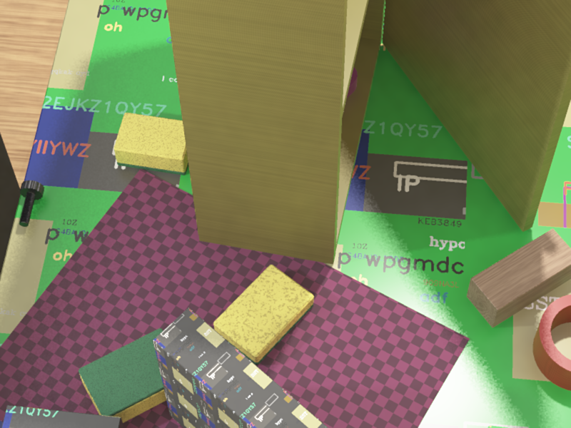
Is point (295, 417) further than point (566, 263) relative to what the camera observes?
No

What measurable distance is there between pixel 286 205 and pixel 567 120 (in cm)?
43.2

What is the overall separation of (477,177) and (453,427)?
33.9 cm

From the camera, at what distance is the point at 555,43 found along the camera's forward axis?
1.291 m

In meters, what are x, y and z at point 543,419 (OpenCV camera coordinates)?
(0.291, 0.232, 1.440)

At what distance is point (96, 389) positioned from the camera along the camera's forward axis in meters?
1.423

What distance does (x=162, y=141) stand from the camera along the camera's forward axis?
1.597 m

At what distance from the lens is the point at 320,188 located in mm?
1405

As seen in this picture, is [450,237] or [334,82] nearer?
[334,82]

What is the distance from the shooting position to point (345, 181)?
158.8 centimetres

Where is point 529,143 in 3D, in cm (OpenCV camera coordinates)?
(27.5, -7.9, 144.2)

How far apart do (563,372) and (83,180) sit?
0.635 meters

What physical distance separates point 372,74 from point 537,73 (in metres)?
0.357

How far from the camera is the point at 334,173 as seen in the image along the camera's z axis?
137.4 cm

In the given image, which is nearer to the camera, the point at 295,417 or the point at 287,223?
the point at 295,417

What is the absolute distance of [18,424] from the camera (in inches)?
53.71

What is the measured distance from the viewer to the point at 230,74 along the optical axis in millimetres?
1261
